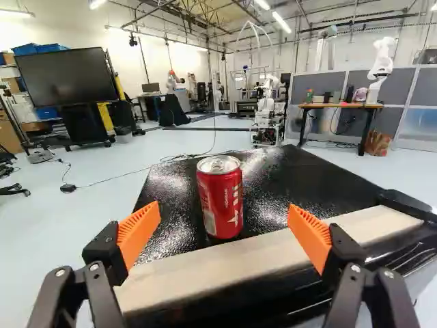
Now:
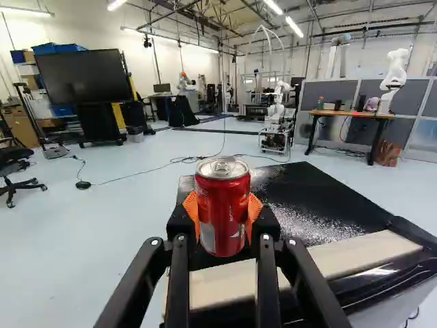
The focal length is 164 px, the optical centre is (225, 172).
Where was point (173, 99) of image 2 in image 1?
[162, 98]
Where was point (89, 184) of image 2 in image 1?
[75, 187]
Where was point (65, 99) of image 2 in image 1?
[49, 101]
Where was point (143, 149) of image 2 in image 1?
[132, 150]
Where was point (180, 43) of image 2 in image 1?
[167, 41]
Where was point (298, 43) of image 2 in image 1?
[286, 39]
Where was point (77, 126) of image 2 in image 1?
[62, 128]
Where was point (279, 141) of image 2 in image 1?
[270, 135]
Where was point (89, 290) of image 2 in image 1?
hidden
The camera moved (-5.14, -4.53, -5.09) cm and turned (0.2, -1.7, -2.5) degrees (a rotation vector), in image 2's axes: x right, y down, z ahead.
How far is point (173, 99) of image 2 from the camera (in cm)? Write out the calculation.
Match in image 1: (162, 98)
Lens distortion: small
Corrected for the turn = (162, 98) rotated by (-0.2, 1.7, 2.5) degrees = (171, 97)
Shift in x = 171 - 173 = -2 px, too small to triangulate
Estimated depth: about 622.8 cm
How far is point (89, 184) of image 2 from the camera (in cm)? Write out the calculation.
Match in image 1: (75, 187)
Lens distortion: small
Corrected for the turn = (75, 187) rotated by (-0.2, 1.7, 2.5) degrees = (83, 181)
Shift in x = 83 - 89 = -6 px, too small to triangulate
Estimated depth: about 206.5 cm
